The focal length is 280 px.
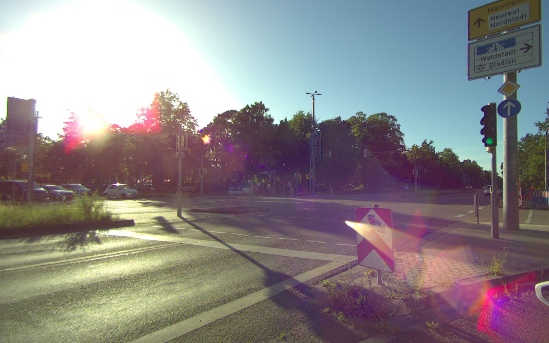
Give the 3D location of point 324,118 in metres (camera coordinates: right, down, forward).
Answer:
(12.46, -13.58, 72.57)

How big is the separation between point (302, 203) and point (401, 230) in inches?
360

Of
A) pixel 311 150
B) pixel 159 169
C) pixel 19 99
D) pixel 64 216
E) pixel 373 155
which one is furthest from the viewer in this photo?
pixel 373 155

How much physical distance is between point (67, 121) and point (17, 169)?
201ft

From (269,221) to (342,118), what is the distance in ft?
201

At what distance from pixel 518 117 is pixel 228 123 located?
177 ft

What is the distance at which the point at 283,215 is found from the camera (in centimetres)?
1138

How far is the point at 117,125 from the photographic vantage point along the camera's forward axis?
73519mm

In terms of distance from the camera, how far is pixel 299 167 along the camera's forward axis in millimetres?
56565

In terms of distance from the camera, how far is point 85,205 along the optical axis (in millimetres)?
8349

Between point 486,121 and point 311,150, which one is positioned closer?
point 486,121

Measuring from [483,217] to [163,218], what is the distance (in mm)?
12375

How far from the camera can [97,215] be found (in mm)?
8680

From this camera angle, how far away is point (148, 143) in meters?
49.8

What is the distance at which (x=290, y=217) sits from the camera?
10890 mm

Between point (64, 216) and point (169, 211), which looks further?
point (169, 211)

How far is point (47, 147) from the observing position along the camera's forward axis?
7596 cm

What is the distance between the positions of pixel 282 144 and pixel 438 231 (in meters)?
47.6

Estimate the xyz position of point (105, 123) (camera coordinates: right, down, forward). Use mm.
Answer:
(-43707, -12383, 72084)

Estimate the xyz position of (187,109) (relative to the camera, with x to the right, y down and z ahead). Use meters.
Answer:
(-15.92, -10.98, 50.17)

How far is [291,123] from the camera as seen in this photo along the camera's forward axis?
6844 centimetres

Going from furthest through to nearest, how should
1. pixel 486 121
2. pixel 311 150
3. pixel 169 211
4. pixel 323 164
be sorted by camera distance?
pixel 323 164 > pixel 311 150 > pixel 169 211 > pixel 486 121

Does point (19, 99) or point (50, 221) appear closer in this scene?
point (50, 221)
